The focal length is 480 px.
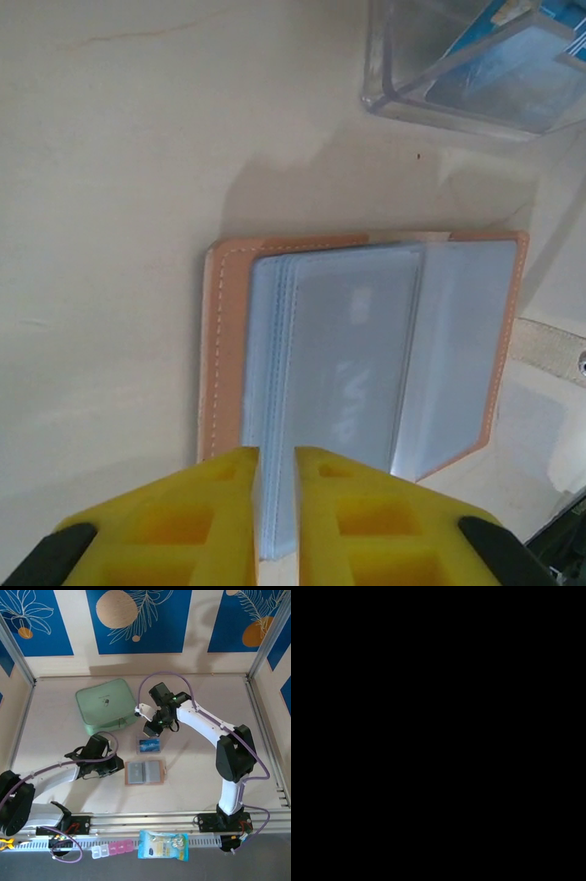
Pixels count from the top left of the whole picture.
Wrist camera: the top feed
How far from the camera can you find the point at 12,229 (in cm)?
8.9

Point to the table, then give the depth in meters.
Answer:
(37, 183), 0.090 meters

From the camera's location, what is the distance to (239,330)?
0.123m

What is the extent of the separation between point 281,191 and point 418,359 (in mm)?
84

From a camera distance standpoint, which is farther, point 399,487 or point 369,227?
point 369,227

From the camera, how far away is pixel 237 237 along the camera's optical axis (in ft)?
0.399

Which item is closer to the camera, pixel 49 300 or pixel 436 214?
pixel 49 300

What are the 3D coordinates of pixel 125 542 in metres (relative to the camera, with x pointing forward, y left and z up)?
(0.059, 0.021, -0.031)

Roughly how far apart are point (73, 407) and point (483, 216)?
0.168 meters

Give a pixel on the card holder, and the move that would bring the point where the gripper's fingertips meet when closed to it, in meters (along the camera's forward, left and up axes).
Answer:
(366, 354), offset (0.060, -0.026, 0.015)

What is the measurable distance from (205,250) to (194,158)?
0.022 metres

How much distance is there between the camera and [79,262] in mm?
99

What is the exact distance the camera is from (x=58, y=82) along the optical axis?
0.088m

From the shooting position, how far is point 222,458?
0.084 metres

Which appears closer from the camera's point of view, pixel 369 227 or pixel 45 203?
pixel 45 203

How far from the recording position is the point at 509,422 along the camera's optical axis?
27.0cm

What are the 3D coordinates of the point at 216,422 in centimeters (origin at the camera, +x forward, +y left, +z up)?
(12.6, 2.0, -3.4)

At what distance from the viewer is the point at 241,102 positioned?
0.115 metres
